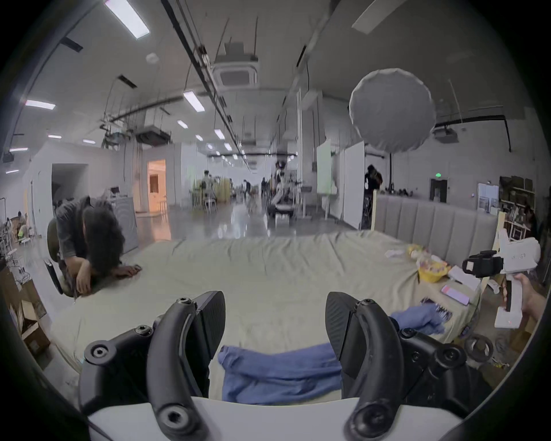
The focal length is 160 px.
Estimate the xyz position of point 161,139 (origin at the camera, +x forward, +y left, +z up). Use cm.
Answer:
(521.5, 481.5, 345.6)

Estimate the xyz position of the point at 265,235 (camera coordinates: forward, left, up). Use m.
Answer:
(3.024, 0.186, -0.272)

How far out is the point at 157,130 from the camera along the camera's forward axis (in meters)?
4.75

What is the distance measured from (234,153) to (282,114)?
9.625 feet

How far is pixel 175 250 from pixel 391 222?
1669 mm

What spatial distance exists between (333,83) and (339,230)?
5656 mm

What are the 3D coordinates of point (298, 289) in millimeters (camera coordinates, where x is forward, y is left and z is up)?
(606, -91, -270)

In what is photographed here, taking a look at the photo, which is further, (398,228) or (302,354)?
(398,228)

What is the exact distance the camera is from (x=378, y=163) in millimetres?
7418

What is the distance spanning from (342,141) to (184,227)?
690.3cm

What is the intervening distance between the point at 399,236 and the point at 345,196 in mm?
2726

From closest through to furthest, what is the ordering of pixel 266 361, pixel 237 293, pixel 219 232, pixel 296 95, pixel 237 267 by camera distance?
pixel 266 361 → pixel 237 293 → pixel 237 267 → pixel 219 232 → pixel 296 95

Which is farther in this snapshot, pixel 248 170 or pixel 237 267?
pixel 248 170

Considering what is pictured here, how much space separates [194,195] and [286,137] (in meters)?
4.86

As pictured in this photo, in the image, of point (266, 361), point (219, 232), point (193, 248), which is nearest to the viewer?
point (266, 361)

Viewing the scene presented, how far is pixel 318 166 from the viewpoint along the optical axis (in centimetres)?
472.2

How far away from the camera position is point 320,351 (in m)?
0.32

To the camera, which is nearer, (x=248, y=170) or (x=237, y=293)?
(x=237, y=293)

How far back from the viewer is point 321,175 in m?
4.53

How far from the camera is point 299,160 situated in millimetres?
6017

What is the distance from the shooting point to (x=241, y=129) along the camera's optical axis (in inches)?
271.29

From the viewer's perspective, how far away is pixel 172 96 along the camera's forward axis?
164.41 inches

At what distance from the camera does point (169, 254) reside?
0.88 metres
